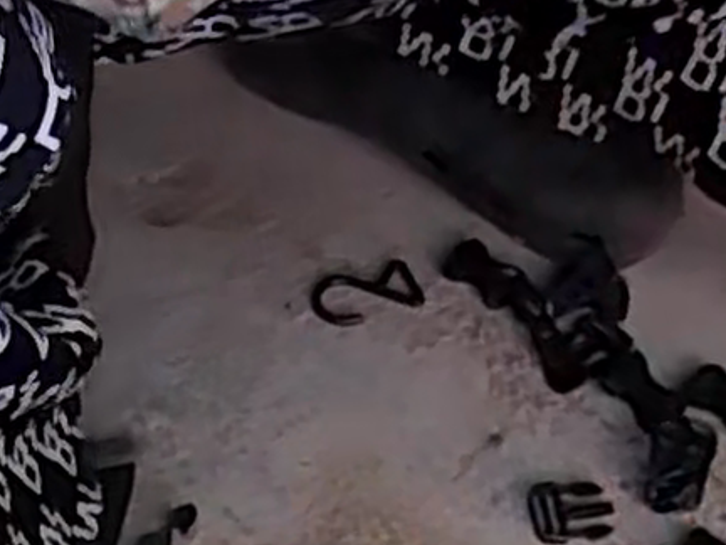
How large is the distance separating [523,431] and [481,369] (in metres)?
0.036

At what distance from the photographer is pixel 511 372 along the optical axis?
582mm

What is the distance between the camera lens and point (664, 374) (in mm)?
585

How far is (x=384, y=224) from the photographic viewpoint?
24.82 inches

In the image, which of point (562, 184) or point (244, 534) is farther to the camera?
point (562, 184)

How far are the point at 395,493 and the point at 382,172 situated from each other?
17.9cm

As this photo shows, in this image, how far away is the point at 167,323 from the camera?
58.4cm

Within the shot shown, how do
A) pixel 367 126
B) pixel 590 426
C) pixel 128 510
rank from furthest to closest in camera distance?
1. pixel 367 126
2. pixel 590 426
3. pixel 128 510

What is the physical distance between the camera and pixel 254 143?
25.79 inches

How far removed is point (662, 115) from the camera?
0.542 metres

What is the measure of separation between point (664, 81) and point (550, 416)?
0.153 meters

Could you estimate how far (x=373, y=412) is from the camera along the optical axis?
0.561m

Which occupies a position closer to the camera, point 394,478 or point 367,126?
point 394,478

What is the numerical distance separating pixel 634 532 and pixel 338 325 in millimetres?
157

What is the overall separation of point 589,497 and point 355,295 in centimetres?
14.0

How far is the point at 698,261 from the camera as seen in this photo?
648 millimetres

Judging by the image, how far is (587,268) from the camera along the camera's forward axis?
59.9 cm

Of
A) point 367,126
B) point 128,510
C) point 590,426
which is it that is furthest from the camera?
point 367,126

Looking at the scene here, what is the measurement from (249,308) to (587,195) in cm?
16.5

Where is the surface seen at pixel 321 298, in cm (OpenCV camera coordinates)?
(-2.0, 1.2, 59.5)

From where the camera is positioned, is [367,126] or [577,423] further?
[367,126]

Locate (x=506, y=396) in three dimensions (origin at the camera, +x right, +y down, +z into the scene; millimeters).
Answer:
(64, 55, 573)

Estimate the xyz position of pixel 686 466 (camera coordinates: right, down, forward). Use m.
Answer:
(0.136, 0.081, 0.549)
